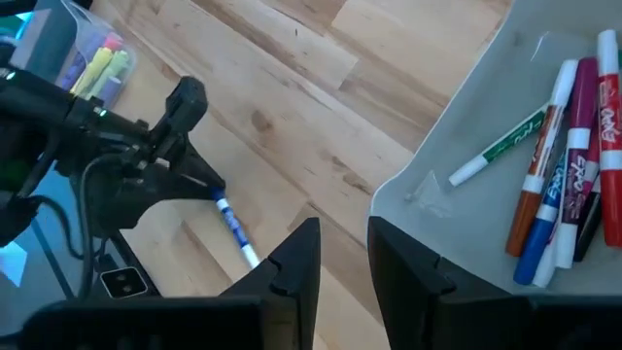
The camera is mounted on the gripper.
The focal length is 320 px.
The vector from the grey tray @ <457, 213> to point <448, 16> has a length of 167 mm.
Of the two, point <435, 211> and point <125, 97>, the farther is point <125, 97>.
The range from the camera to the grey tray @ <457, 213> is 246 mm.
